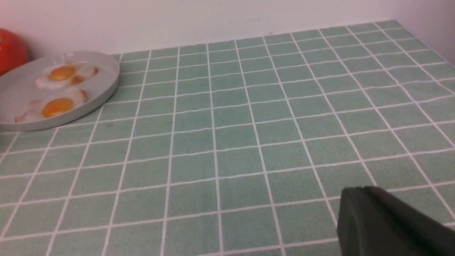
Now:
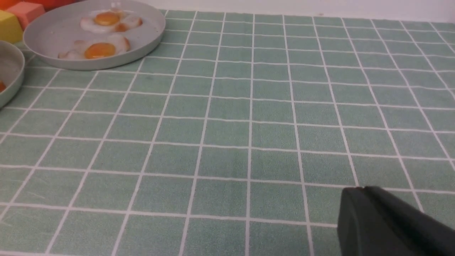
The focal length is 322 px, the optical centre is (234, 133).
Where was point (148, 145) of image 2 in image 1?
[114, 195]
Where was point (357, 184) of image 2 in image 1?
[324, 195]
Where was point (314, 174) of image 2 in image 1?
[283, 193]
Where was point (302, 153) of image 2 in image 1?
[268, 174]
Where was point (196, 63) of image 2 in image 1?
[156, 102]
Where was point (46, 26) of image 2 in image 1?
[1, 91]
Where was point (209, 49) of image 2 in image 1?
[167, 86]
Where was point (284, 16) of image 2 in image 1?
[236, 41]
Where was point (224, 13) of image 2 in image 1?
[178, 48]
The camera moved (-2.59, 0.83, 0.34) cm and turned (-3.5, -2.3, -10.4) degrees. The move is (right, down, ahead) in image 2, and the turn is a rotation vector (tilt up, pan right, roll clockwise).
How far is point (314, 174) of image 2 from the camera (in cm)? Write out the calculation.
In image 1: (283, 193)
Lens distortion: small
Without the rotation = (283, 193) rotated by (3.5, 2.3, 10.4) degrees = (286, 182)
Shift in x = 286 - 314 = -28 px
Pixels from centre = 286 - 234 = 52 px
Depth = (focal length * move right - pixels from centre * move ahead) / shift = (322 * (-2.59) - 52 * 0.34) / (-28) = (-833.98 - 17.68) / (-28) = -851.66 / (-28) = 30.4 cm
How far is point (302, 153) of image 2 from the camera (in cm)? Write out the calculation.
In image 1: (268, 174)
Lens distortion: small
Without the rotation = (268, 174) rotated by (3.5, 2.3, 10.4) degrees = (275, 161)
Shift in x = 275 - 302 = -27 px
Pixels from centre = 275 - 234 = 41 px
Depth = (focal length * move right - pixels from centre * move ahead) / shift = (322 * (-2.59) - 41 * 0.34) / (-27) = (-833.98 - 13.94) / (-27) = -847.92 / (-27) = 31.4 cm
